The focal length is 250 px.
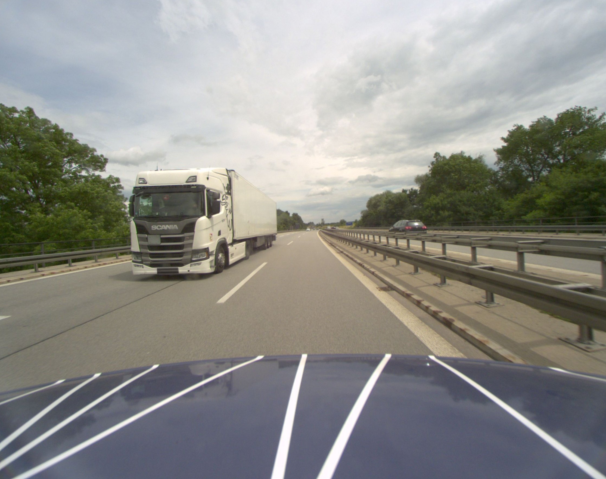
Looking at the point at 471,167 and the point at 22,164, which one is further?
the point at 471,167

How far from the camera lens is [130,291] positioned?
702 centimetres

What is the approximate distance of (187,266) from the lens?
299 inches

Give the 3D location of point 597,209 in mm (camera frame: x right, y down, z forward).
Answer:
(26522, -2754, 21984)

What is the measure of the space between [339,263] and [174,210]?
6831 mm

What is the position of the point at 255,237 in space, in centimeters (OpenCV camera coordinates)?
(-270, -12, 1395)

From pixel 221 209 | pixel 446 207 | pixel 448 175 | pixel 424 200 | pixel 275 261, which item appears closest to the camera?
pixel 221 209

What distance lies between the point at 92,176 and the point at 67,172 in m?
2.54

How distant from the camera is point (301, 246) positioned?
21194 millimetres

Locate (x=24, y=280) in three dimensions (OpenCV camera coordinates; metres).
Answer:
(-9.61, 1.40, 8.69)

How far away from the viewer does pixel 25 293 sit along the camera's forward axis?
703 cm

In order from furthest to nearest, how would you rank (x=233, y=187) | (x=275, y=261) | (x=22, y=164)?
(x=22, y=164)
(x=275, y=261)
(x=233, y=187)

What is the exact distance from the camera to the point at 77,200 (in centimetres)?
2814

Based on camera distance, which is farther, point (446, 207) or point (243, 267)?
point (446, 207)

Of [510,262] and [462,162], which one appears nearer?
[510,262]

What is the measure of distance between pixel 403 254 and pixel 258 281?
5.27m

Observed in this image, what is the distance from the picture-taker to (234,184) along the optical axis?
10279 millimetres

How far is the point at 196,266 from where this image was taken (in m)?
7.57

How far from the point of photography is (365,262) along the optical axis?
9.81 m

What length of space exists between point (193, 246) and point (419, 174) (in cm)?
7730

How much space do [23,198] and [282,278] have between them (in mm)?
26154

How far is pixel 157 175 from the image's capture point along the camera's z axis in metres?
8.15

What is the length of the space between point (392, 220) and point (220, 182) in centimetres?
7634
